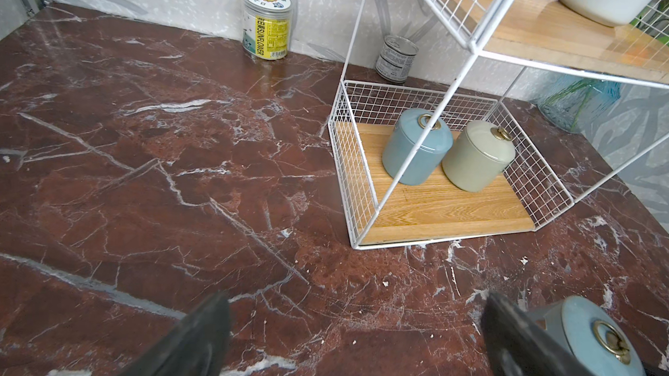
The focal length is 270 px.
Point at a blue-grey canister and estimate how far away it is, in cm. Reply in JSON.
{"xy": [412, 121], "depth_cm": 34.7}
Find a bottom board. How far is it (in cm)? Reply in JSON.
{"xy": [431, 210], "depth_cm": 37.4}
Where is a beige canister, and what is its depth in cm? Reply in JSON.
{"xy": [482, 151], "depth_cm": 36.3}
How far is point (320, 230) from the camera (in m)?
0.320
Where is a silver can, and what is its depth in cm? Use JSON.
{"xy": [399, 51], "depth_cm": 53.6}
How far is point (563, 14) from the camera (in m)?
0.246
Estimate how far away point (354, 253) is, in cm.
31.5
